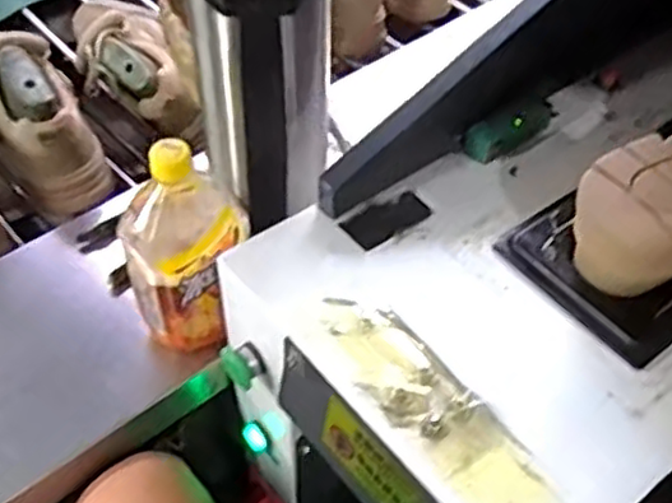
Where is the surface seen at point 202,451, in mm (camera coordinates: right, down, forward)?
(-224, 341, 1315)

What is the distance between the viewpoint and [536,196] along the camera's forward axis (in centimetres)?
67.4

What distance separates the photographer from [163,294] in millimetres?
663

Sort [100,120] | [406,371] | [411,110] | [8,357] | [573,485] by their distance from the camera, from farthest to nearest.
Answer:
[100,120]
[8,357]
[411,110]
[406,371]
[573,485]

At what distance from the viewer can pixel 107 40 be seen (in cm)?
97.5

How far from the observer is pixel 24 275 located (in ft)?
2.655

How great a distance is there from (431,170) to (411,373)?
212 mm

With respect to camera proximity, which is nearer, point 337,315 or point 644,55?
point 337,315

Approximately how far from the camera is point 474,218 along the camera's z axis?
2.143ft

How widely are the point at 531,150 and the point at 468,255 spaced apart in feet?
0.481

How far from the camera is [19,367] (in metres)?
0.727

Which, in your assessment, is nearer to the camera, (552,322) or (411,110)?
(552,322)

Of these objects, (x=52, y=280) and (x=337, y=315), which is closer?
(x=337, y=315)

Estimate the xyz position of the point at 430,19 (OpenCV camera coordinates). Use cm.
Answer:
(14.4, -34.0, 122.0)

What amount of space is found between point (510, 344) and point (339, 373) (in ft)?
0.420

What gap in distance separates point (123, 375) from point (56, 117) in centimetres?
29.3

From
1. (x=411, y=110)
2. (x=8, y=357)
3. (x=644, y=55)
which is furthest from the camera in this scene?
(x=644, y=55)

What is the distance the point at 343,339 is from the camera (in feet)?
1.854

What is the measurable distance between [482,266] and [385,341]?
4.30 inches

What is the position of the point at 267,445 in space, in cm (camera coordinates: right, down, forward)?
(-6.6, 19.1, 75.8)

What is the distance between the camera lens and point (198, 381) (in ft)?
2.379

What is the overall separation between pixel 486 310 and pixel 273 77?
0.235 metres

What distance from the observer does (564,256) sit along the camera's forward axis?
60.9 centimetres
